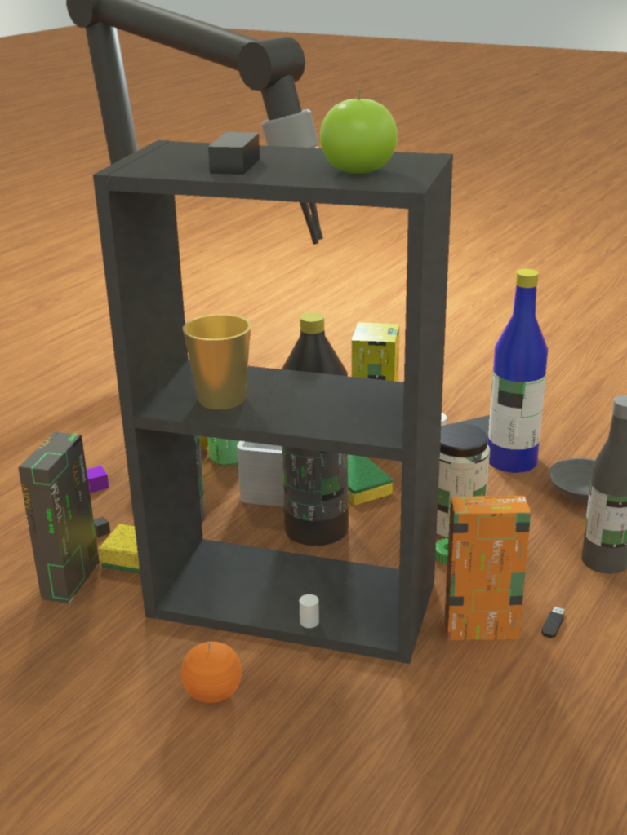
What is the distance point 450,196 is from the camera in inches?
41.55

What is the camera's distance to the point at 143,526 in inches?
46.36

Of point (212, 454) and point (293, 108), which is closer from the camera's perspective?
point (293, 108)

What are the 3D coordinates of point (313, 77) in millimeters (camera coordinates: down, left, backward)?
(-1564, 2, -4712)

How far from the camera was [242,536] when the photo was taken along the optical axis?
1.39m

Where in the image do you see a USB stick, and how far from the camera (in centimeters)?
[553,623], 120.5 centimeters

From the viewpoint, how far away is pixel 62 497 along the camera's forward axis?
1.22 meters

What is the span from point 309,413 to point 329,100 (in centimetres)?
335.6

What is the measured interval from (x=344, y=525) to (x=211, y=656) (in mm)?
346

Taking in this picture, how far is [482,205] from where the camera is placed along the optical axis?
2794 mm

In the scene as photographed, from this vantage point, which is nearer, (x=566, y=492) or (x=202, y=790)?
(x=202, y=790)

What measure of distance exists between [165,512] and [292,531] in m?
0.21

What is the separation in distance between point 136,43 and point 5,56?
769mm

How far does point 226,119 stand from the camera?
12.804 feet

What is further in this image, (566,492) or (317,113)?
(317,113)

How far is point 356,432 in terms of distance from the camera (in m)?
1.07

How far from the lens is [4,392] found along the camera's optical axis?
1.81 metres

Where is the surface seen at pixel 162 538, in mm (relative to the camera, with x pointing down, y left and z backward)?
(145, 181, -1227)
